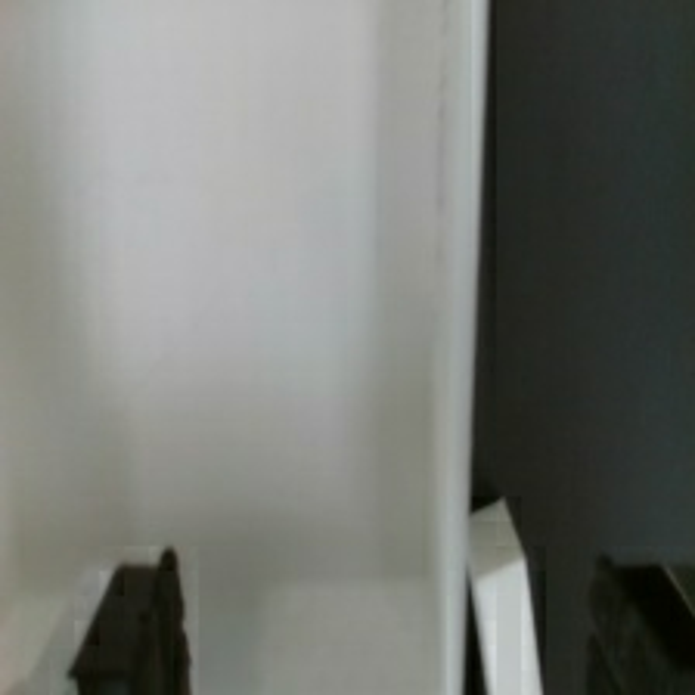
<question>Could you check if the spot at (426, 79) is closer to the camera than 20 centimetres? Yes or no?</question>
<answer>yes</answer>
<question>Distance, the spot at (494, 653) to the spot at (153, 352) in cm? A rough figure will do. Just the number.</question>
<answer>16</answer>
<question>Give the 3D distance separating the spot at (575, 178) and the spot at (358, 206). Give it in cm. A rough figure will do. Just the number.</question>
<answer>14</answer>
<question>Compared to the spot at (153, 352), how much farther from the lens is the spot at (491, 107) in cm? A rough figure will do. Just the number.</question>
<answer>9</answer>
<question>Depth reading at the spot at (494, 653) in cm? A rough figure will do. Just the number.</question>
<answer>21</answer>
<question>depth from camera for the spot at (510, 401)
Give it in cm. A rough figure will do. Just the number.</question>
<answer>22</answer>
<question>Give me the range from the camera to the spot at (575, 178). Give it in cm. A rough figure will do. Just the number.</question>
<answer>21</answer>
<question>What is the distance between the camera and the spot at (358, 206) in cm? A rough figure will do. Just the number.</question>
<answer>11</answer>
